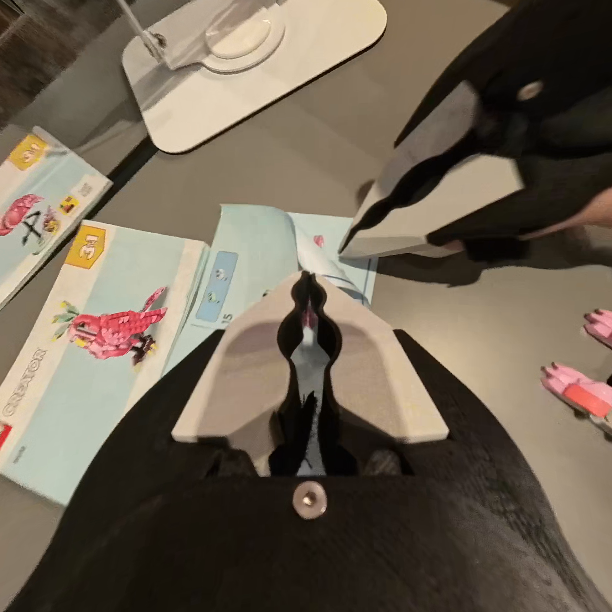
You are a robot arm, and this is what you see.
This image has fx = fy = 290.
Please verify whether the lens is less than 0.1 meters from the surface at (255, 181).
No.
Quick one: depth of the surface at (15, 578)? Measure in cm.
19.4 centimeters.
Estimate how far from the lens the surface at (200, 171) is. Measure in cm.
24.2 centimeters.
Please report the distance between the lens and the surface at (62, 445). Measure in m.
0.205 meters.
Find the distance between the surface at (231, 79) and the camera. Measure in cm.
25.4 centimeters.
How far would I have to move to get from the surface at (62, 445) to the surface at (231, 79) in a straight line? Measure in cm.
31.9 centimeters.
